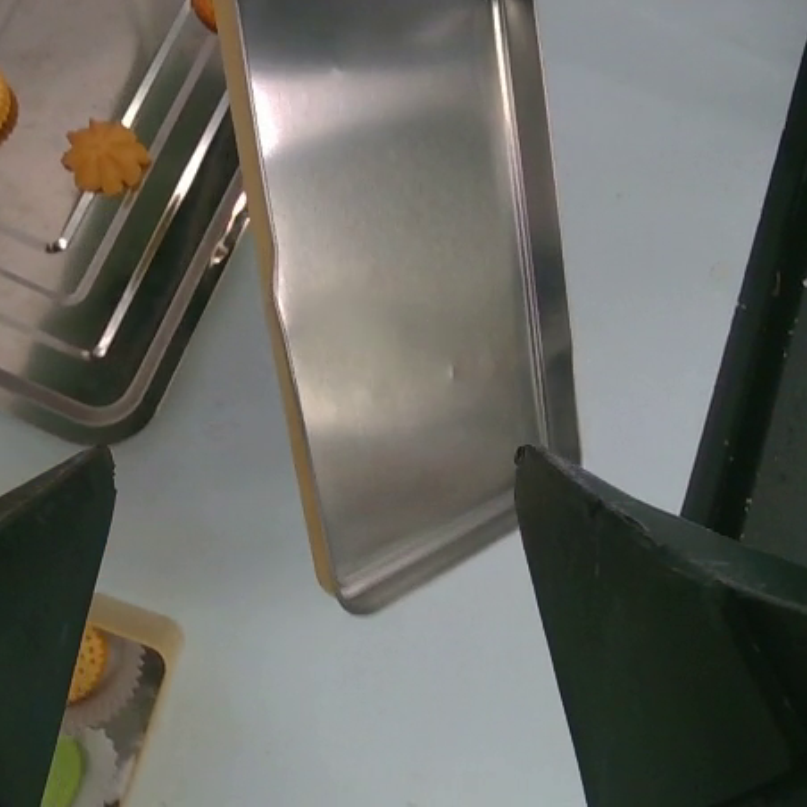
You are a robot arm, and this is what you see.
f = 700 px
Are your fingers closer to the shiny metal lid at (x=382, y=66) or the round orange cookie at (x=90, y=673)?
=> The answer is the shiny metal lid.
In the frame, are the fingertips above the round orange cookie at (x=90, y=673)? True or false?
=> True.
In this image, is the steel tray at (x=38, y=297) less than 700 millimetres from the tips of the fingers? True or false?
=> True
